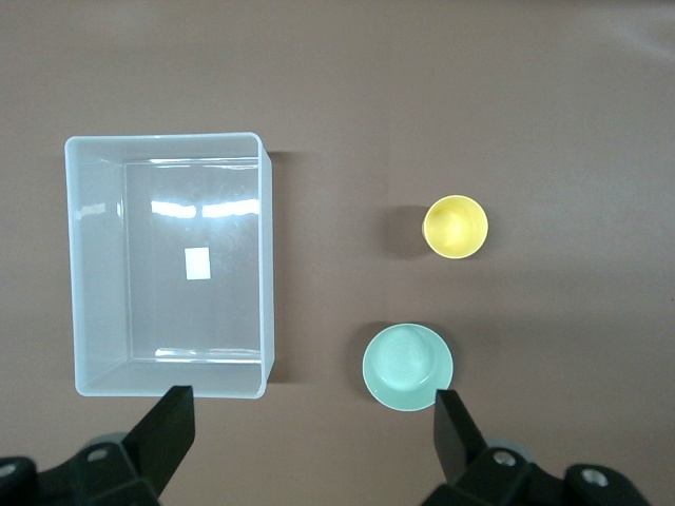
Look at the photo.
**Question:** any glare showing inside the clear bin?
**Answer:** Yes, bright white reflections

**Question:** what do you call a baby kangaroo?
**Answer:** A joey

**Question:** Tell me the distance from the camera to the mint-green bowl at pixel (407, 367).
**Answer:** 0.587 metres.

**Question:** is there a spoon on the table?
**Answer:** No

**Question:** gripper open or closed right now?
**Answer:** Open

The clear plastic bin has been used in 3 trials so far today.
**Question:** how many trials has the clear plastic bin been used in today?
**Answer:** It has been used in 3 trials today.

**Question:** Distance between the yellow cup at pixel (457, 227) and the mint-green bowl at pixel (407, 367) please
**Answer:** 0.212 metres.

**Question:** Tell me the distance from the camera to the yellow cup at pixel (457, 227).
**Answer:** 0.571 metres.

